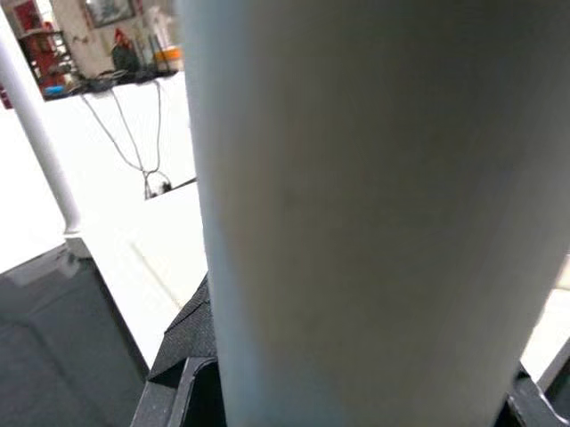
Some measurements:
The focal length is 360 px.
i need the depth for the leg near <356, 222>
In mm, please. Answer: approximately 45 millimetres
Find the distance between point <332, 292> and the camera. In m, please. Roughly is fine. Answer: approximately 0.05 metres
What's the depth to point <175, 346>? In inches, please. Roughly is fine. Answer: approximately 3 inches
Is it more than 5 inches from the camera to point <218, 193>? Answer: no
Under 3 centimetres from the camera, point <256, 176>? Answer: no
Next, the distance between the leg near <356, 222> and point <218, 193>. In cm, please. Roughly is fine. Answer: approximately 2 centimetres
